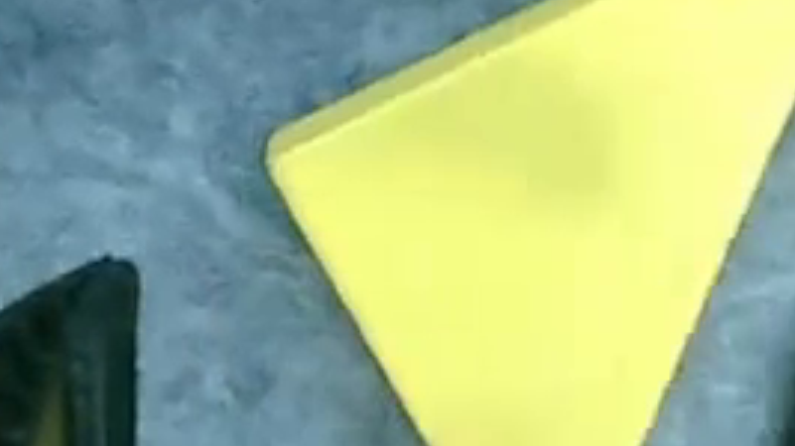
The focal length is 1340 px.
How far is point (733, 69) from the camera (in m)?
0.14
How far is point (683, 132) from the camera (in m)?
0.14
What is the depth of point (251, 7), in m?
0.14
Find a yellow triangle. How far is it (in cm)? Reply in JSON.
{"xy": [522, 209], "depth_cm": 14.2}
